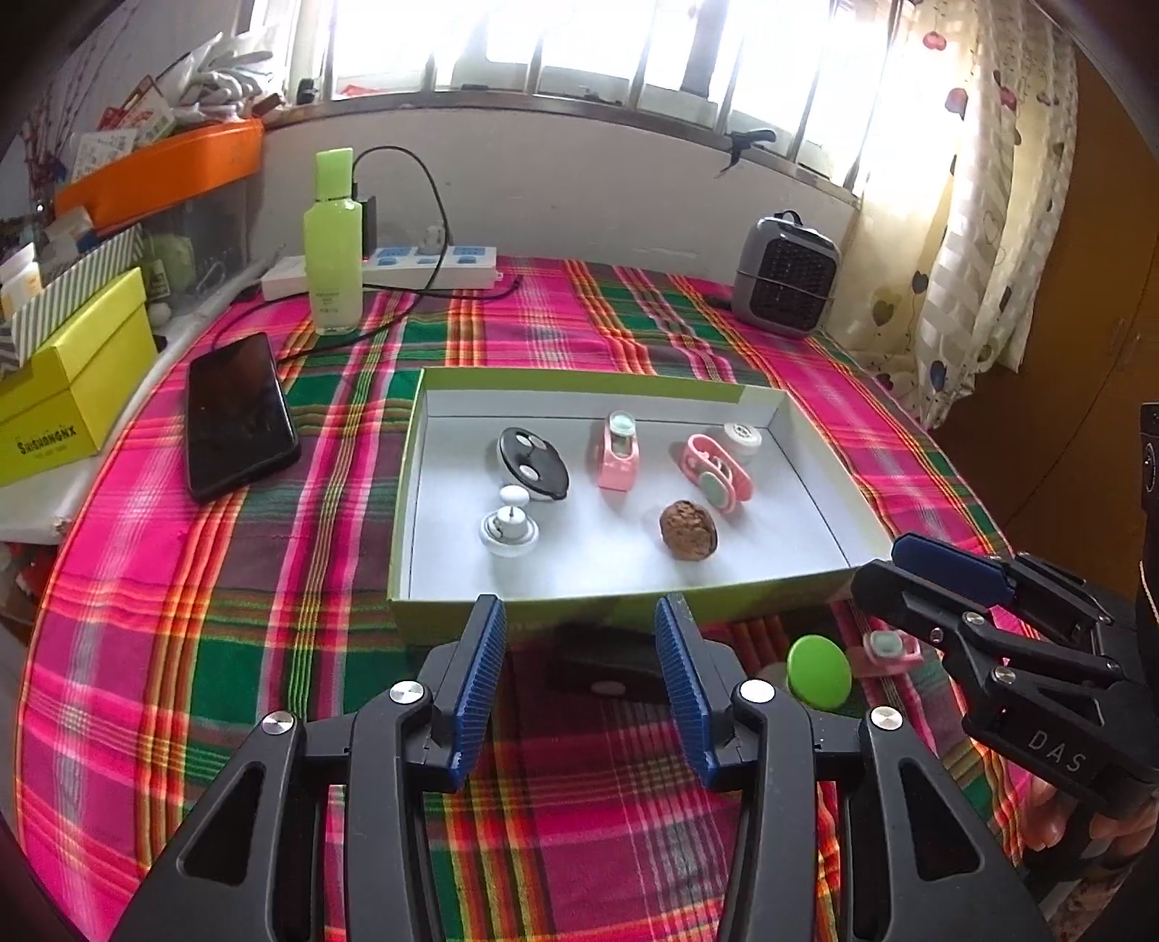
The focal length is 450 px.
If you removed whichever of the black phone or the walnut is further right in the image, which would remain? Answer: the black phone
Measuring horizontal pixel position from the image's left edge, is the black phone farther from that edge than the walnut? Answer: no
